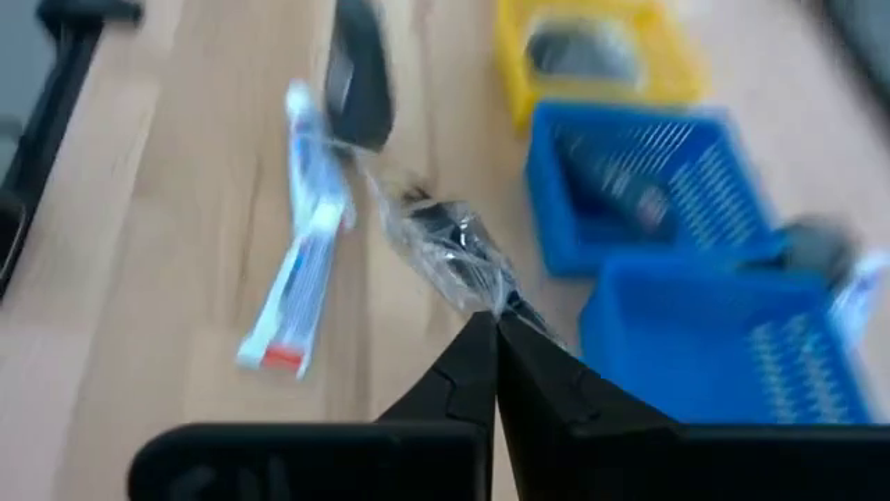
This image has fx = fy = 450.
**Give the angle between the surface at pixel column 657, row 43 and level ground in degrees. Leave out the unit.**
77

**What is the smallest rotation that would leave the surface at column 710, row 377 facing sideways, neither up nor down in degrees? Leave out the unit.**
88

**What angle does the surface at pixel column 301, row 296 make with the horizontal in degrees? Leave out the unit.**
13

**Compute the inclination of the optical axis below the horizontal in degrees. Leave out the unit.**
61

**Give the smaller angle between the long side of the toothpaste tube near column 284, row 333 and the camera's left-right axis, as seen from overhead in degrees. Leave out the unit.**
89

